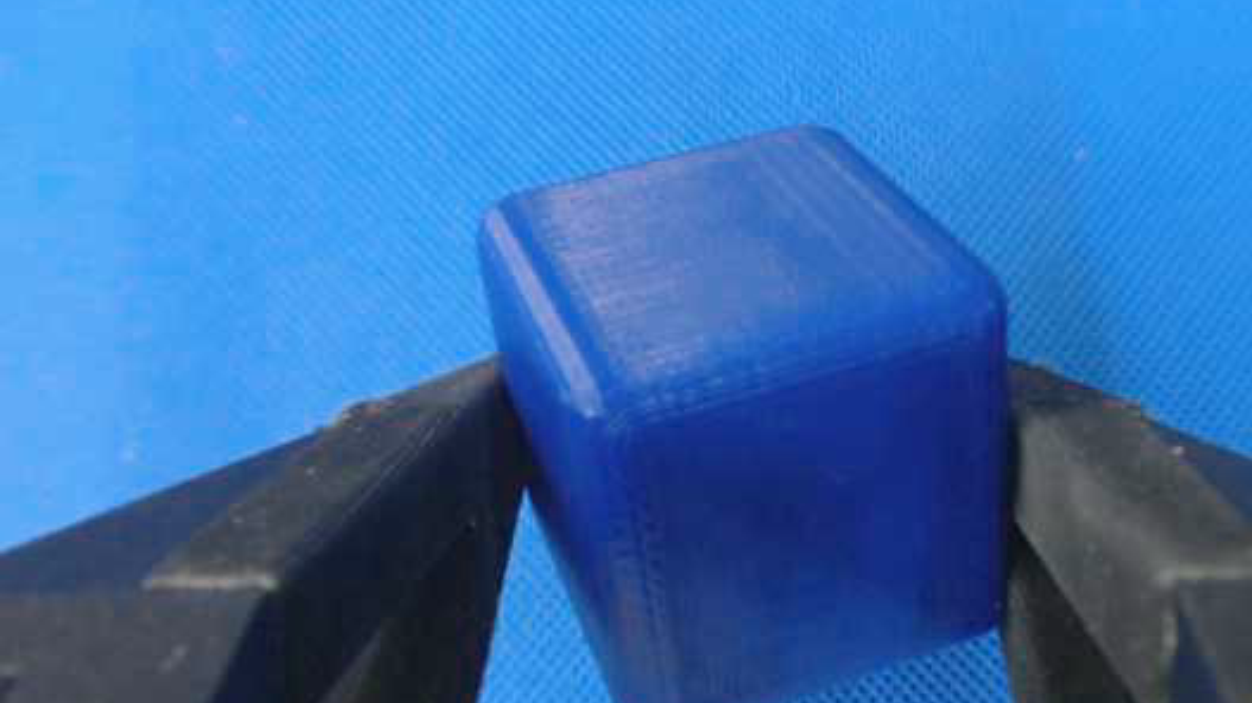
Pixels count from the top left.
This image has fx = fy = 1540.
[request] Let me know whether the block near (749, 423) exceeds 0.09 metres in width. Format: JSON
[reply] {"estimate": false}
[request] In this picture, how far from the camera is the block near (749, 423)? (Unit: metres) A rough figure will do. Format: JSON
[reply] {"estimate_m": 0.12}
